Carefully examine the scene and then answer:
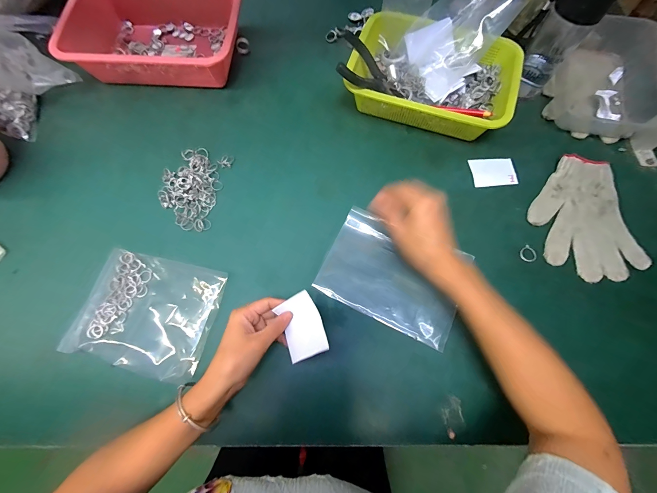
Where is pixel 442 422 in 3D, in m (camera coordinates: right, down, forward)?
(0.144, 0.222, 0.366)

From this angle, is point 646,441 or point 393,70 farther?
point 393,70

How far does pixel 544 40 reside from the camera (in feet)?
1.52

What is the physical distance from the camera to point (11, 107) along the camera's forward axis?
1.648ft

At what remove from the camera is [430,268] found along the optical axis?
0.32 m

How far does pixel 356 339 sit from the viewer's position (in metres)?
0.41

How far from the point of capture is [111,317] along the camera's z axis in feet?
1.35

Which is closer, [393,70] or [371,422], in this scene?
[371,422]

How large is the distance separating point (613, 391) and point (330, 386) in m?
0.38

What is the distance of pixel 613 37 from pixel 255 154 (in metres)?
0.69

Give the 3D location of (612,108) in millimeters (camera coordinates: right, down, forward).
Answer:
(501, -244, 511)

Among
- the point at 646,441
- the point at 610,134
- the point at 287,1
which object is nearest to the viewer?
the point at 646,441

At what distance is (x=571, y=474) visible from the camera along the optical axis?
0.772 feet

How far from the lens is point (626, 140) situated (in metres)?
0.52

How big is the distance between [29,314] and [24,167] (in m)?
0.27

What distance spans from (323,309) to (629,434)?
414 mm

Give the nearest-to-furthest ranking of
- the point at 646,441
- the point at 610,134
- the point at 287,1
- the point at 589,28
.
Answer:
the point at 646,441 → the point at 589,28 → the point at 610,134 → the point at 287,1

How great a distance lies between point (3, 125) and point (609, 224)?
102.4cm

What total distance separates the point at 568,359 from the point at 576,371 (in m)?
0.02

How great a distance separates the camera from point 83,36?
1.729 feet

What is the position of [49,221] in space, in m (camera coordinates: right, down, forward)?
(-0.451, -0.040, 0.467)

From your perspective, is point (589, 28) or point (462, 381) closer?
point (462, 381)

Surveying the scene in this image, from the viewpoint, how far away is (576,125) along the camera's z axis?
513mm
